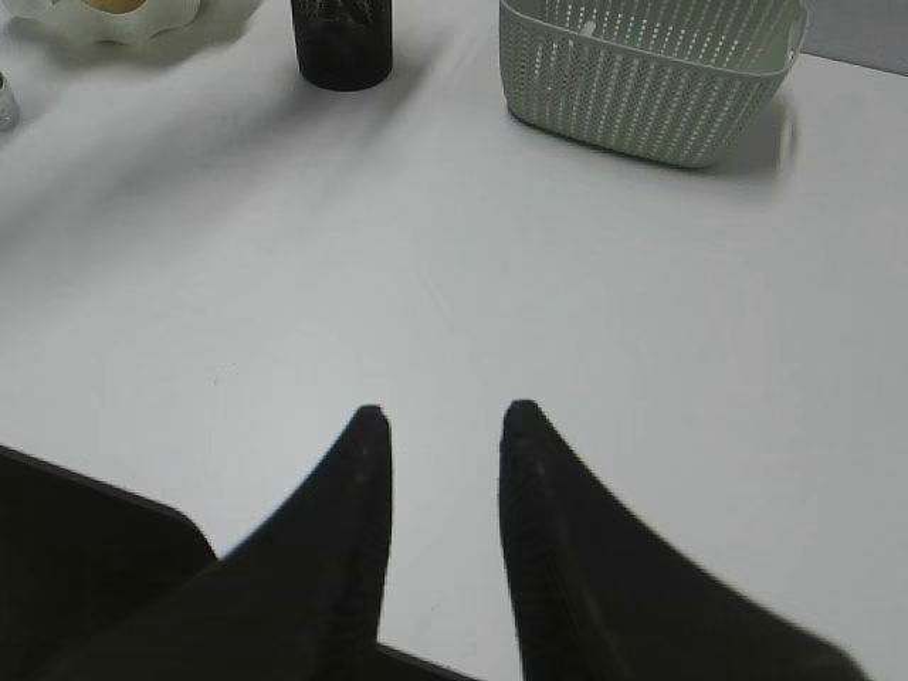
The gripper should point straight at the basket at pixel (663,81). How far must it move in each in-plane direction in centimetres? Answer in JSON. Positive means left and down. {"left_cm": -15, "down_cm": -2}
How far past the fingertips, in the pointing direction, is the basket at pixel (663,81) in centimetres? Answer in JSON. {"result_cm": 38}
